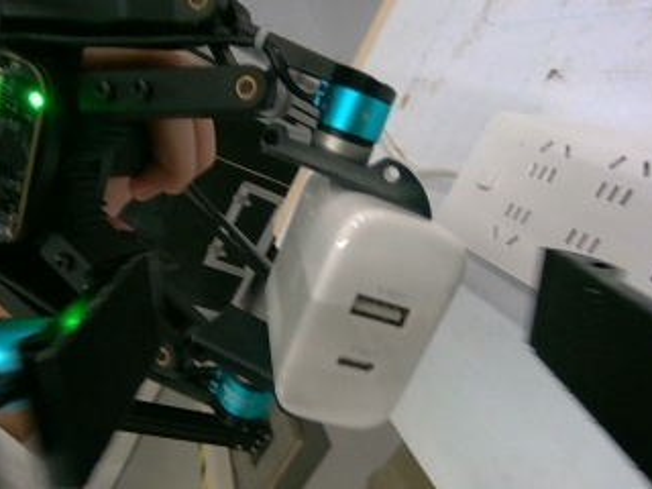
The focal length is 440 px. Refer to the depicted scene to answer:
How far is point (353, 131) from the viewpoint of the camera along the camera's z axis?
0.081 metres

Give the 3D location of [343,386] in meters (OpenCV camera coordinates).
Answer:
(0.003, 0.025, 0.078)

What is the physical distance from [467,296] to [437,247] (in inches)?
9.48

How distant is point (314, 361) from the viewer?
0.076 m

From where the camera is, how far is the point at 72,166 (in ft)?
0.319

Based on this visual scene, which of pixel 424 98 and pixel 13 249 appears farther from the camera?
pixel 424 98

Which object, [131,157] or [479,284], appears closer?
[131,157]

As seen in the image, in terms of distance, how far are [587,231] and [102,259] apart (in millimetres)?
211

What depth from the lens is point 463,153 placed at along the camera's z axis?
13.82 inches

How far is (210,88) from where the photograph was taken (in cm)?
8.3

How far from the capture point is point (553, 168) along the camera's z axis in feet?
0.799

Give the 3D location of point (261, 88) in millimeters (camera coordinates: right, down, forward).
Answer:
(-12, -29, 81)

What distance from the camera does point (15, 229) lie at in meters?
0.092

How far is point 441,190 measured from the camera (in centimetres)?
35.6

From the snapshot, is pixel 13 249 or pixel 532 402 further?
pixel 532 402

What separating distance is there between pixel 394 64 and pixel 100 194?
0.441m

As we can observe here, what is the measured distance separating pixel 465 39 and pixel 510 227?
22.7cm

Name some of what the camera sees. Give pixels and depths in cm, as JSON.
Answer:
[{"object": "white power strip", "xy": [620, 214], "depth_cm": 20.6}, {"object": "circuit board", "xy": [7, 123], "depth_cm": 8.7}, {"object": "white charger", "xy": [363, 306], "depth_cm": 7.3}, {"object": "white table", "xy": [577, 51], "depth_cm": 29.4}]
